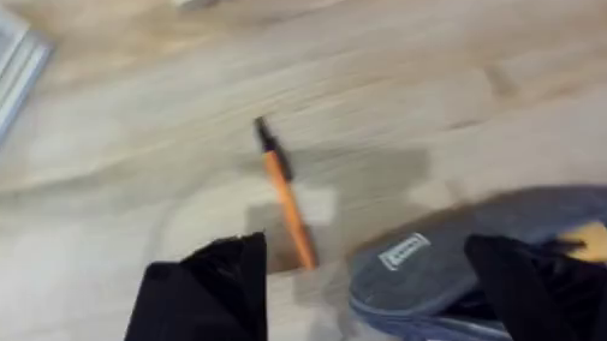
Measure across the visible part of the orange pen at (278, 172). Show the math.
True span ≈ 14.8 cm
Edge pixels: (260, 116), (311, 269)
Span in the image = √((311 - 260)² + (269 - 116)²) = 161 px
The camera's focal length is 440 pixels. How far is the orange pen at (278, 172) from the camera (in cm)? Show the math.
Depth = focal length × true span / span in the image = 440 × 14.8 / 161 = 40.4 cm
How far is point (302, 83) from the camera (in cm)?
40.4
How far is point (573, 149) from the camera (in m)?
0.386
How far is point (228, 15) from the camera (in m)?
0.410
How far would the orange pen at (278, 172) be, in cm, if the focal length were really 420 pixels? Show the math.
Depth = focal length × true span / span in the image = 420 × 14.8 / 161 = 38.6 cm
